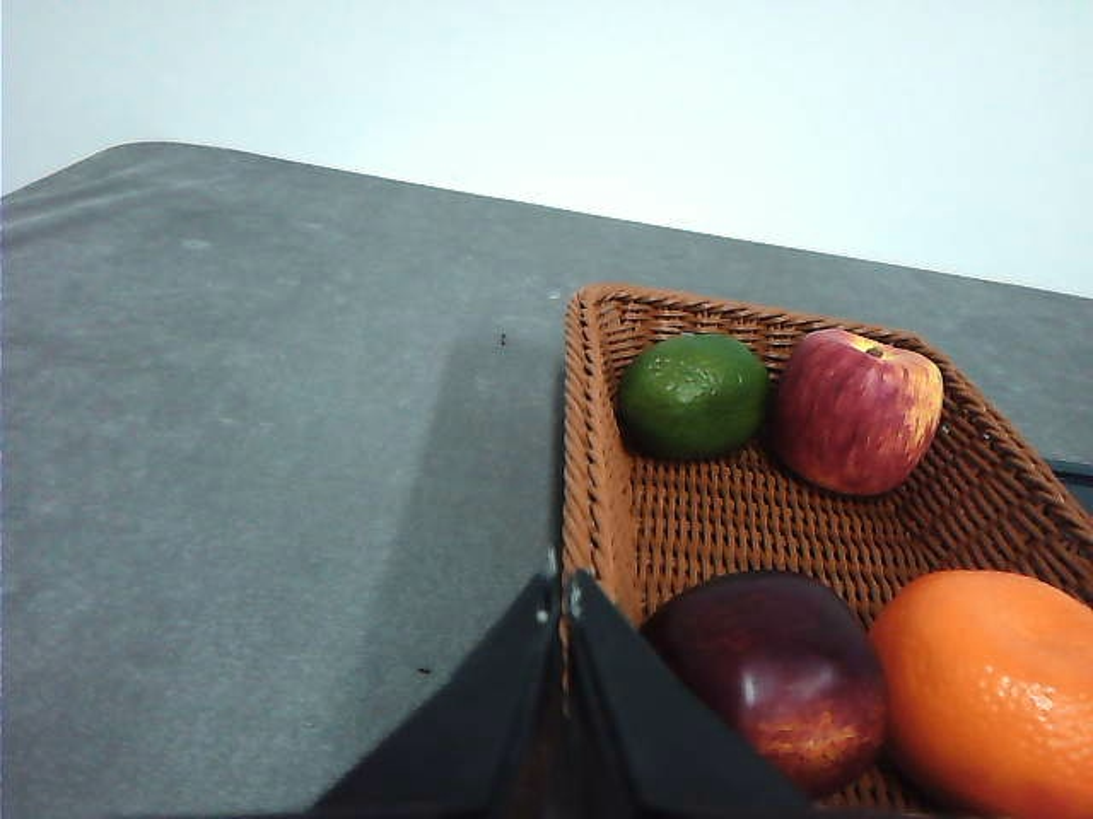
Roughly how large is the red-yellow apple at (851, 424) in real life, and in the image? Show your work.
Real span ≈ 6.8 cm
Edge pixels: (832, 488), (877, 343)
Span in pixels = √((877 - 832)² + (488 - 343)²) = 152 px
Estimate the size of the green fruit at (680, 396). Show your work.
Real span ≈ 6.9 cm
Edge pixels: (619, 396), (765, 396)
Span in pixels = 765 - 619 = 146 px
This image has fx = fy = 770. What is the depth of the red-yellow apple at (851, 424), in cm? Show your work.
Distance = focal length × real span / span in pixels = 770 × 6.8 / 152 = 34.4 cm
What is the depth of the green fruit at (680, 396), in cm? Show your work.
Distance = focal length × real span / span in pixels = 770 × 6.9 / 146 = 36.4 cm
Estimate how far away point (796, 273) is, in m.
0.677
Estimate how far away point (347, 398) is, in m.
0.388
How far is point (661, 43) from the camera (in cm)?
64.7
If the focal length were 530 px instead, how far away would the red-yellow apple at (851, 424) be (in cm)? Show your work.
Distance = focal length × real span / span in pixels = 530 × 6.8 / 152 = 23.7 cm
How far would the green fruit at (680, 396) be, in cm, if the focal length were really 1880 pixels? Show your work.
Distance = focal length × real span / span in pixels = 1880 × 6.9 / 146 = 88.8 cm
